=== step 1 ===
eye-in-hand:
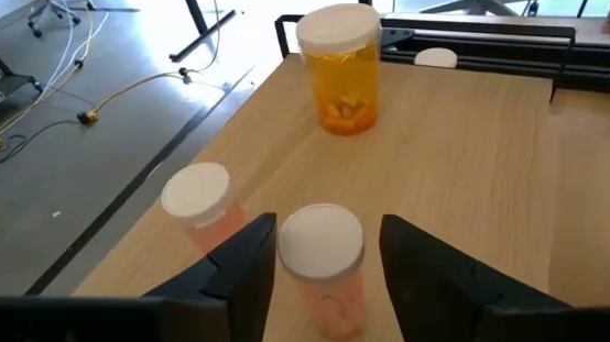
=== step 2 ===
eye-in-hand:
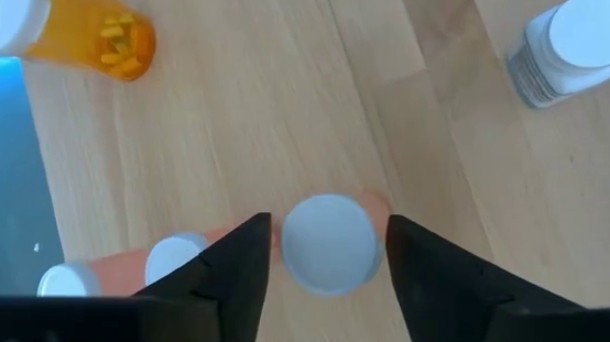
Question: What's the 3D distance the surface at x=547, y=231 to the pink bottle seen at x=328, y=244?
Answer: As the crow flies, the surface at x=547, y=231 to the pink bottle seen at x=328, y=244 is 0.24 m.

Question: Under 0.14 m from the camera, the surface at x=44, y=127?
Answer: no

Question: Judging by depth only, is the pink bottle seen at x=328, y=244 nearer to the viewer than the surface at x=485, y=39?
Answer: yes

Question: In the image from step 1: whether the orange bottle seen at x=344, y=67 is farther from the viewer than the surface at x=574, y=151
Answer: no

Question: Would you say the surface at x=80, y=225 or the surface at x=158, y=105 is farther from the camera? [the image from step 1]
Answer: Of the surface at x=80, y=225 and the surface at x=158, y=105, the one with the larger depth is the surface at x=158, y=105.

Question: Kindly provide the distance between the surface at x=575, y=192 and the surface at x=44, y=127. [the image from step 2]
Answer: distance from the surface at x=575, y=192 to the surface at x=44, y=127 is roughly 0.36 m

